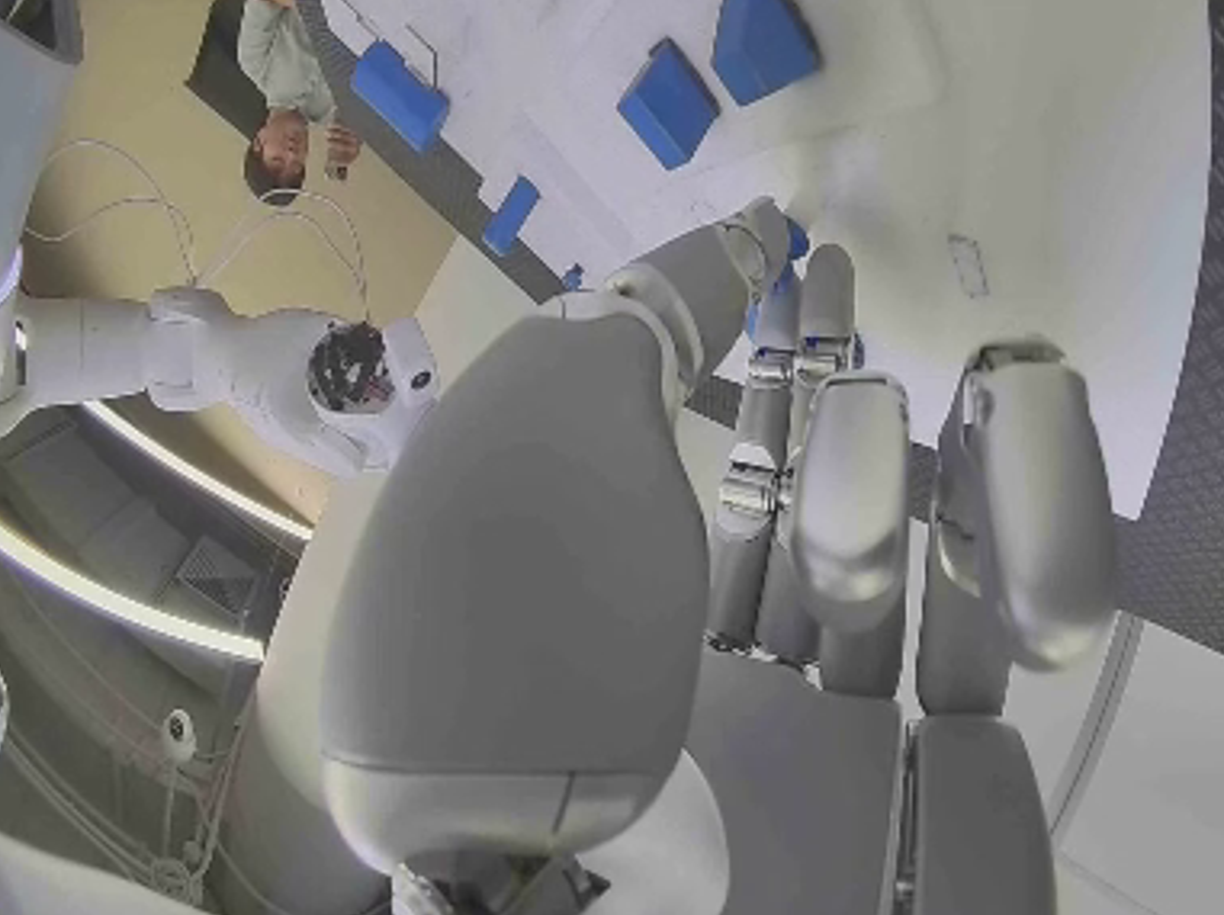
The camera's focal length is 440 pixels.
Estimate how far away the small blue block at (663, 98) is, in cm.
9.9
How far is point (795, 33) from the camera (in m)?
0.075
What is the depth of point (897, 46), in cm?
6.7
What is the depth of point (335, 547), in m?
1.152
